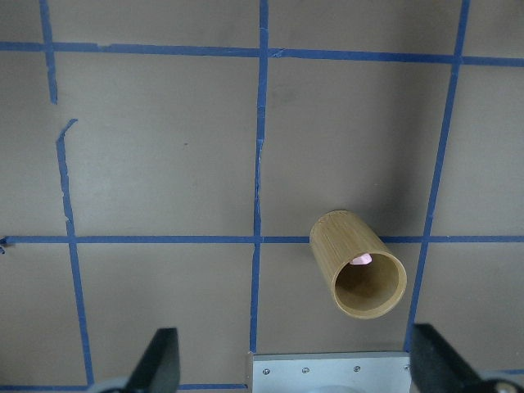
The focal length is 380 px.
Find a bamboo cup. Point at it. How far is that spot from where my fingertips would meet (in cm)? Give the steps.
Where the fingertips would meet: at (291, 333), depth: about 16.0 cm
Bamboo cup: at (366, 291), depth: about 45.1 cm
Ahead = object depth - fingertip depth = 45.1 - 16.0 = 29.1 cm
Right of the fingertips: about 11.0 cm
Down from the fingertips: about 5.4 cm
Total distance = sqrt(ahead^2 + right^2 + down^2) = sqrt(29.1^2 + 11.0^2 + 5.4^2) = 31.6 cm
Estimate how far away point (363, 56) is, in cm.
45.5
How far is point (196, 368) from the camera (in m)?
0.575
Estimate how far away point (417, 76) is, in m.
0.466
